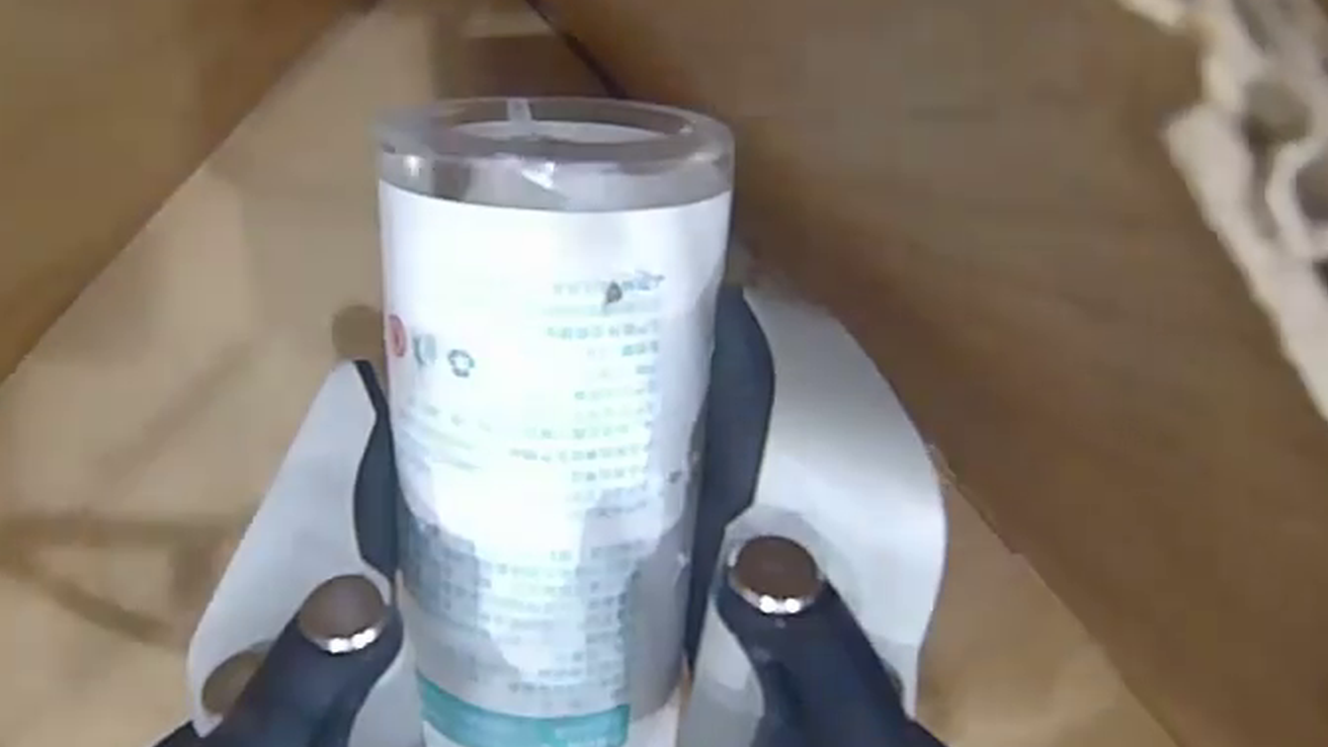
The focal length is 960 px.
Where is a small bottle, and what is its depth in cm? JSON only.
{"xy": [550, 242], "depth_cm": 9.6}
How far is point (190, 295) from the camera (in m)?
0.184
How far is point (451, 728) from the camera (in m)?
0.111
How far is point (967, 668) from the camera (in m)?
0.210
